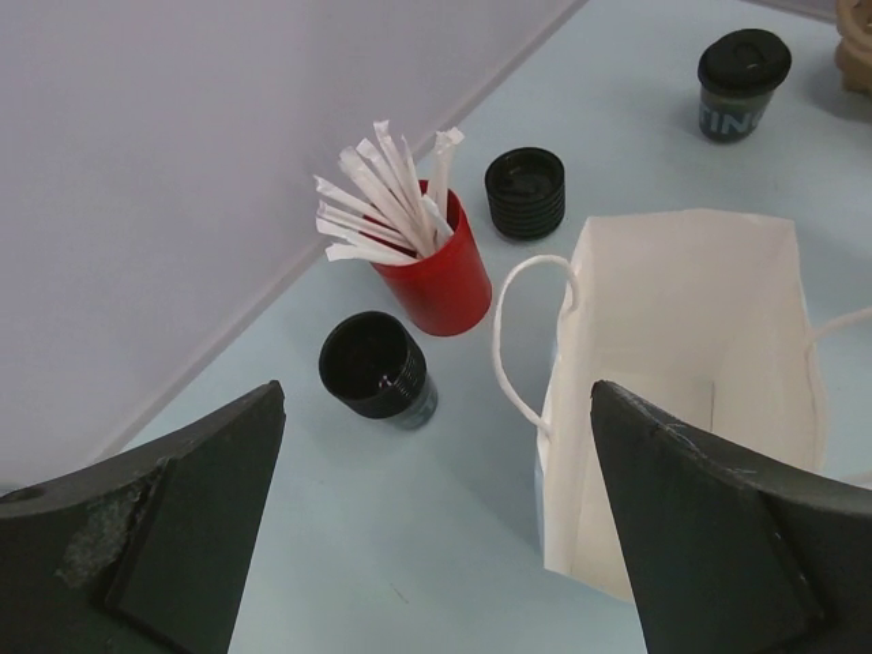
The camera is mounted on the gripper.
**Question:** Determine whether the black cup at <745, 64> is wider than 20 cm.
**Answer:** No.

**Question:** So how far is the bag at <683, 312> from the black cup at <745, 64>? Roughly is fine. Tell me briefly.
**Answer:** About 32 cm.

